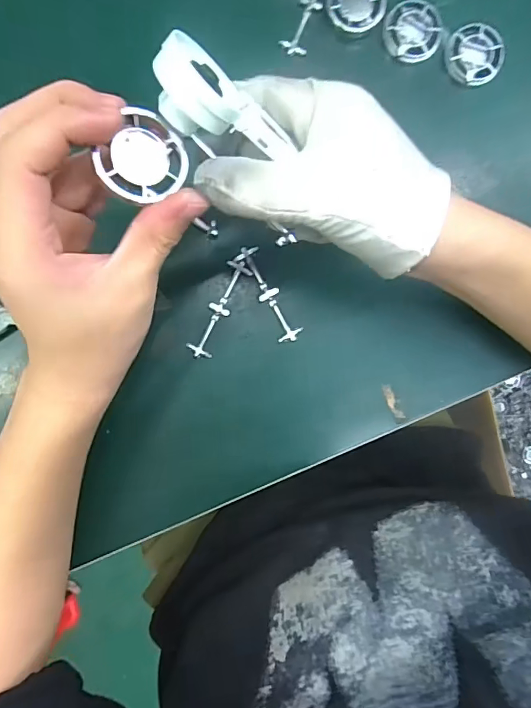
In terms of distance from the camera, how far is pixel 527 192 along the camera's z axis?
0.395 m

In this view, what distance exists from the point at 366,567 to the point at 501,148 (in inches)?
14.33

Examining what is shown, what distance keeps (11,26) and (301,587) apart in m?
0.447

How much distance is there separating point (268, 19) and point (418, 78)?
11.9 centimetres

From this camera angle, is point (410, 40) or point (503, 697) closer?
point (503, 697)

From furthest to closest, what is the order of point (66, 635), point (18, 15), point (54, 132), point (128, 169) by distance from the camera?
point (66, 635)
point (18, 15)
point (128, 169)
point (54, 132)

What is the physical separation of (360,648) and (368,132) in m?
0.320

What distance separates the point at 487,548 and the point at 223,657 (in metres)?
0.213

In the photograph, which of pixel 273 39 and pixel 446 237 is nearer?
pixel 446 237

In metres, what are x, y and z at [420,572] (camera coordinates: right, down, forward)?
(0.115, 0.162, 0.343)

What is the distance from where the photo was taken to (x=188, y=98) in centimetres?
18.7

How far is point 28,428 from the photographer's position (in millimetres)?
239

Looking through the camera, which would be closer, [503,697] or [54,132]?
[54,132]

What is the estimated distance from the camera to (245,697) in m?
0.323

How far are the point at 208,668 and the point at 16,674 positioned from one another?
0.446ft

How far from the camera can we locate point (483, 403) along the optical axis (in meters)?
0.740

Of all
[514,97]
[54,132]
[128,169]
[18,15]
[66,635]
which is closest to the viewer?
[54,132]

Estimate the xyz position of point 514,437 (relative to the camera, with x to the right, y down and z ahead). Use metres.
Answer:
(0.594, 0.198, 1.110)

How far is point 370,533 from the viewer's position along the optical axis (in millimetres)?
374

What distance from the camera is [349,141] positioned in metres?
0.216

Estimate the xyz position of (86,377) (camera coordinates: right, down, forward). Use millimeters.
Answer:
(-88, 12, 229)

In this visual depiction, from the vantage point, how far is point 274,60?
0.323 meters

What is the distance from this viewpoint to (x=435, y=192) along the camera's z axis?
8.60 inches
